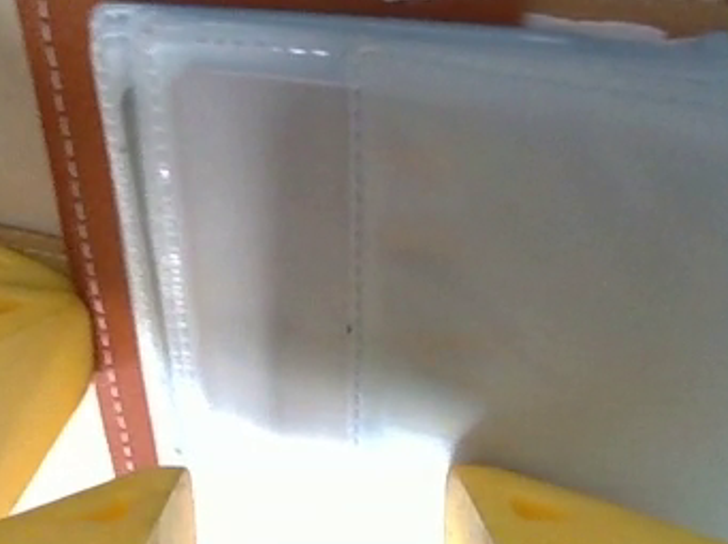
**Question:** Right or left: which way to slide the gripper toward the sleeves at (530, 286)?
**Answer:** right

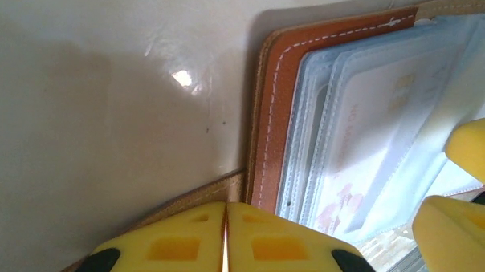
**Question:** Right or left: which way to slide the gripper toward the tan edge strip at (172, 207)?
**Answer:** left

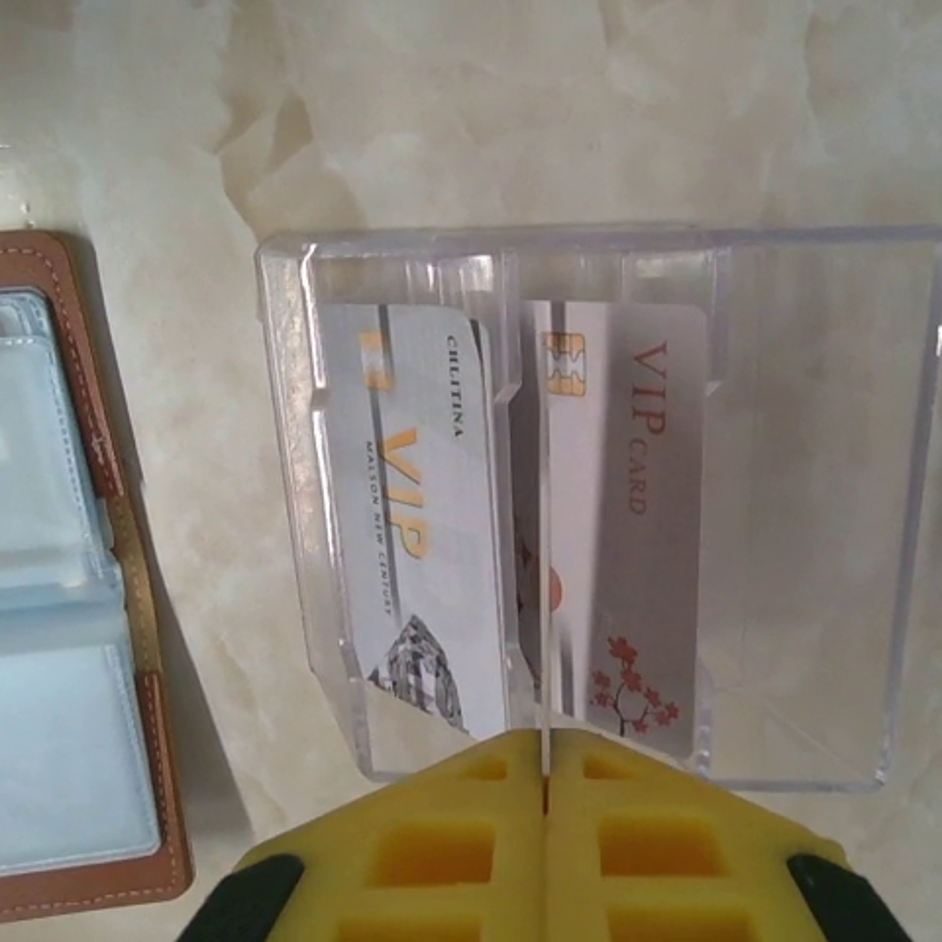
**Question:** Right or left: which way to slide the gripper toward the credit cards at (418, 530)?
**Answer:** left

